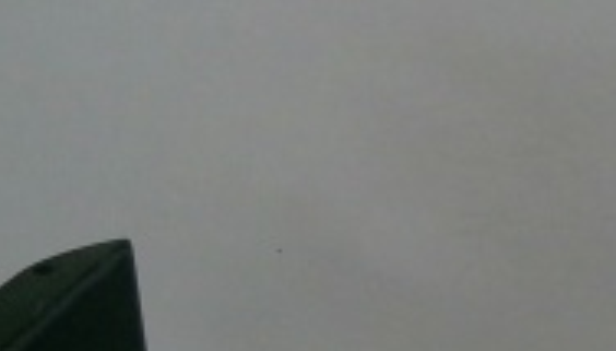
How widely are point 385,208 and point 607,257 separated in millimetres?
59

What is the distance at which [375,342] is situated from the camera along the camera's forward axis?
0.169m

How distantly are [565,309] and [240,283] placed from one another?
3.21 inches

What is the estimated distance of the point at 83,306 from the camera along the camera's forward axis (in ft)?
0.263

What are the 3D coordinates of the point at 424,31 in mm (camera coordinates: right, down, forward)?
(36, -44, 217)

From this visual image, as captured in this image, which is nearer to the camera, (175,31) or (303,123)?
(303,123)

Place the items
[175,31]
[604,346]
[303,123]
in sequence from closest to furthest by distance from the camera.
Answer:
[604,346] → [303,123] → [175,31]

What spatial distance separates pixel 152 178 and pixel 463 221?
0.088 metres

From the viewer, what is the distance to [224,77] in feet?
0.734

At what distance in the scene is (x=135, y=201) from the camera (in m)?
0.206

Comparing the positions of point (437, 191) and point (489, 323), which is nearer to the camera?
point (489, 323)

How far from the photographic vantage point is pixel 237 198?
199 millimetres

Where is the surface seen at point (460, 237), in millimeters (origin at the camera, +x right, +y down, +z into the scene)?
(39, 16, 178)

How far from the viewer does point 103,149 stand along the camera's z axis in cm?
21.8

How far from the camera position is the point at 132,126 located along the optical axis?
0.724ft

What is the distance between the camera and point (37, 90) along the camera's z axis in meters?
0.236

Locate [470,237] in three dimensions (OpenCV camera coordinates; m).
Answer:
(0.042, 0.016, 0.178)

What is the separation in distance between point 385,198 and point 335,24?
0.065 metres

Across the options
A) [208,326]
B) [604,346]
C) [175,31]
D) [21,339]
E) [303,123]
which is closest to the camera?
[21,339]

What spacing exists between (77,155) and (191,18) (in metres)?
0.057

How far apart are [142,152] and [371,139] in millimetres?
66

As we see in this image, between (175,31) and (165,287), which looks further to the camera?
(175,31)

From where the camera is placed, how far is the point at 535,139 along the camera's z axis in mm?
189
